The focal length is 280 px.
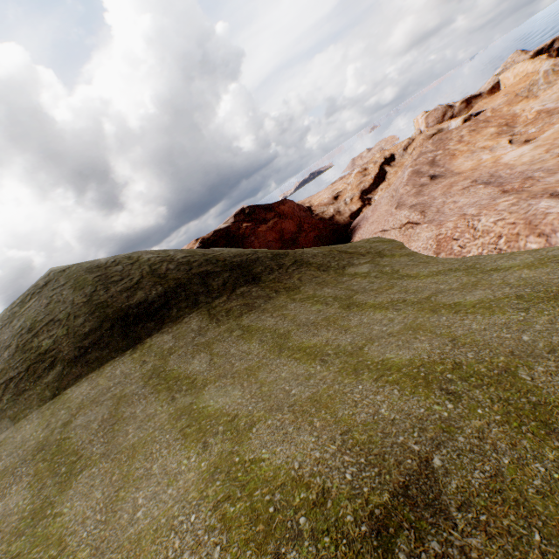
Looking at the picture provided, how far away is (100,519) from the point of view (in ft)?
14.7

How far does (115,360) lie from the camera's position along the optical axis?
10930mm

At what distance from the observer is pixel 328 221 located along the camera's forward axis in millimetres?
36344

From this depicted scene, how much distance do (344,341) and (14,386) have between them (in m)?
12.5

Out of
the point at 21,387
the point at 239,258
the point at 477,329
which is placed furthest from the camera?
the point at 239,258

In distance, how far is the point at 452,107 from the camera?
60.8m

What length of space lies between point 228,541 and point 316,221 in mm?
33208

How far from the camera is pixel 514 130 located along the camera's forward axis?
24.1 metres

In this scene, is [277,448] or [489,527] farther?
[277,448]

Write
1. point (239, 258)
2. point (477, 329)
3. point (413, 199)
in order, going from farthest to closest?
point (413, 199)
point (239, 258)
point (477, 329)

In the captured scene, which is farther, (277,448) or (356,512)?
(277,448)

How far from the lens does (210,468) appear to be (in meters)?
4.36

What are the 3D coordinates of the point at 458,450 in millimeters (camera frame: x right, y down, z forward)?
(2144, 2050, 3355)

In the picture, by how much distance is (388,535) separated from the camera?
8.58ft

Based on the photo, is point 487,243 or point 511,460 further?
point 487,243

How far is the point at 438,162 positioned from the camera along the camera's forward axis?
84.5 ft

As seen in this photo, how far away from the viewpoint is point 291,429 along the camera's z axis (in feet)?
15.1

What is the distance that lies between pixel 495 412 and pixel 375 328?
404 cm

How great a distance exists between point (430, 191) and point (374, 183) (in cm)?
2370

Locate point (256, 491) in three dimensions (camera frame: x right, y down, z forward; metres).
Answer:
(-0.29, 2.64, 3.48)

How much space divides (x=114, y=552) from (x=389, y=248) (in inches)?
661

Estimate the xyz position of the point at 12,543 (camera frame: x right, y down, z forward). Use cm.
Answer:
(-473, 468, 495)

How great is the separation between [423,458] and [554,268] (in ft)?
23.4
